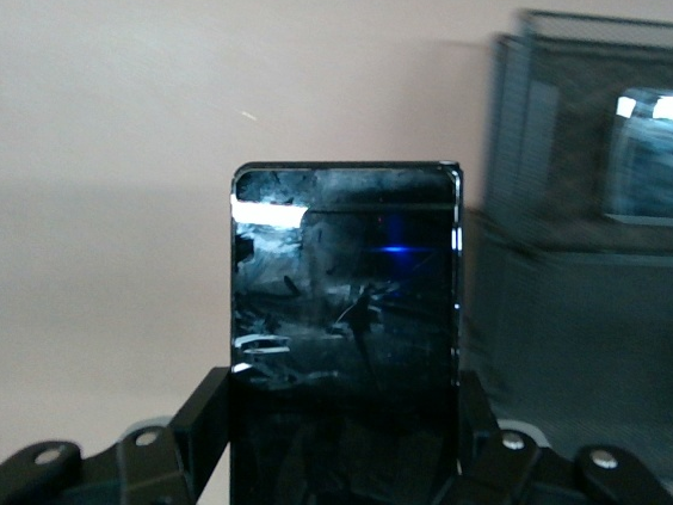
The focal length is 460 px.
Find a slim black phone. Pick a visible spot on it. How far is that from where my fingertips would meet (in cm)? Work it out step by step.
Where the fingertips would meet: pixel (347, 388), depth ~ 16.4 cm
Slim black phone: pixel (346, 248), depth ~ 14.9 cm
Forward = object depth - fingertip depth = 14.9 - 16.4 = -1.5 cm
Right of the fingertips ~ 0.1 cm
Down from the fingertips ~ -5.1 cm
Total distance = sqrt(forward**2 + right**2 + down**2) = sqrt((-1.5)**2 + 0.1**2 + (-5.1)**2) = 5.3 cm
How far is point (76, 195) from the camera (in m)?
0.367
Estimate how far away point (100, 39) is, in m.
0.349
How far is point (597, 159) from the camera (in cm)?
36.9
